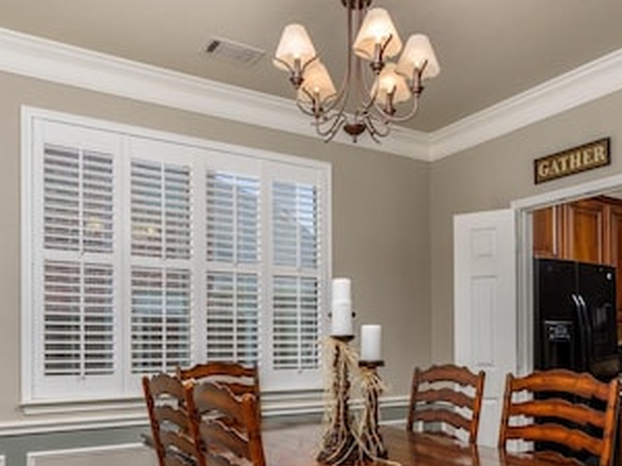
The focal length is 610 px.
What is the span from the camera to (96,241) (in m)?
3.37

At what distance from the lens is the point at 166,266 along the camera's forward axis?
3526 millimetres

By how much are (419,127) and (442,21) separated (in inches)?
57.4

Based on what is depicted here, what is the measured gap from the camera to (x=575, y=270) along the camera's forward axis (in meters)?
4.13

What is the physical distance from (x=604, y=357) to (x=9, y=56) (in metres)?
4.16

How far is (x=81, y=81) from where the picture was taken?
346 centimetres

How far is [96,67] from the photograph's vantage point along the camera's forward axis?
11.4 ft

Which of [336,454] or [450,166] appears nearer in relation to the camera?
[336,454]

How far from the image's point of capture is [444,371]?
254cm

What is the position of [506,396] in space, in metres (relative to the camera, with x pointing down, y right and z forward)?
(0.63, 0.75, 2.22)

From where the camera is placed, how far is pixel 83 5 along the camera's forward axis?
9.74ft

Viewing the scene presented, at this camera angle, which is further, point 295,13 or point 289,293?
point 289,293

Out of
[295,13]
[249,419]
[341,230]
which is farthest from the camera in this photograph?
[341,230]

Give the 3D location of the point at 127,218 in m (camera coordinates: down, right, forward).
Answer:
(-0.06, -1.01, 3.46)

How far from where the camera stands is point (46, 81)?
337cm

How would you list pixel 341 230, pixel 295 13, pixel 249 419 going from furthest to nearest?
pixel 341 230
pixel 295 13
pixel 249 419

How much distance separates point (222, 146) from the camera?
12.5ft

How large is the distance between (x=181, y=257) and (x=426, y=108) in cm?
187

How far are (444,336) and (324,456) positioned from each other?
2506mm

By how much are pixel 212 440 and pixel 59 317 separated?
190 cm

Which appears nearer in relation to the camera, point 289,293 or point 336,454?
point 336,454

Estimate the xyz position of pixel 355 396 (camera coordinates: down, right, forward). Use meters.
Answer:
(0.57, 0.16, 2.06)

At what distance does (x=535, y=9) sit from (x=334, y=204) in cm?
176
